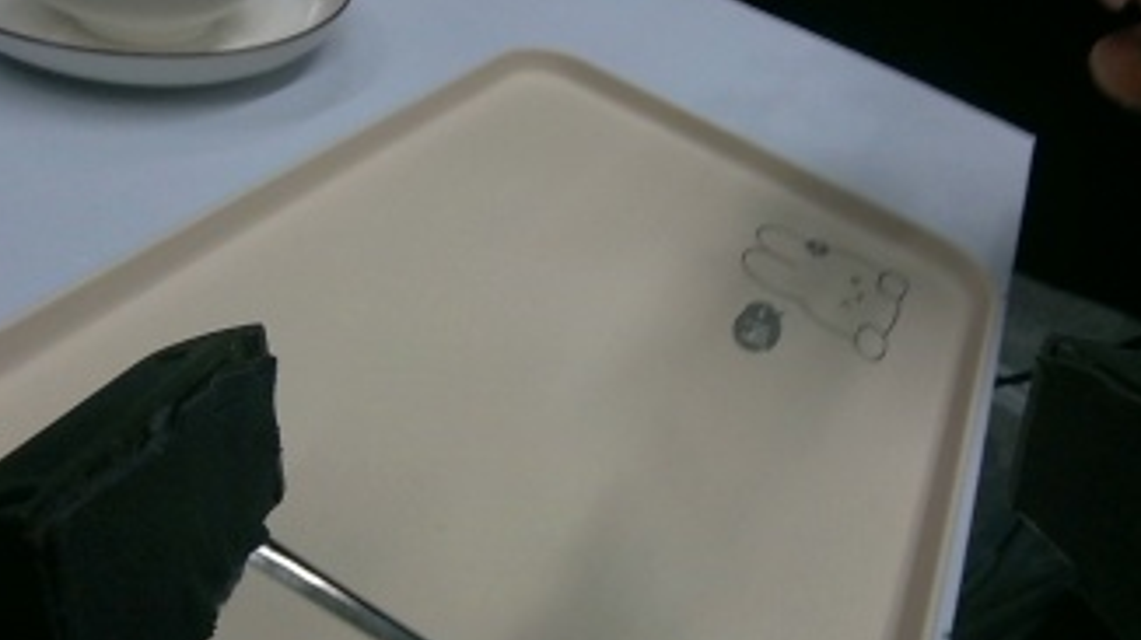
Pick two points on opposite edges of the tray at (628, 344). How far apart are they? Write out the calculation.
Actual size ≈ 29.4 cm
Opposite edges: (91, 280), (966, 475)
Size in pixels = √((966 − 91)² + (475 − 280)²) = 896 px
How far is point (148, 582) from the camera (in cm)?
6.6
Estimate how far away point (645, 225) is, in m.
0.334
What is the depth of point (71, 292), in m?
0.227
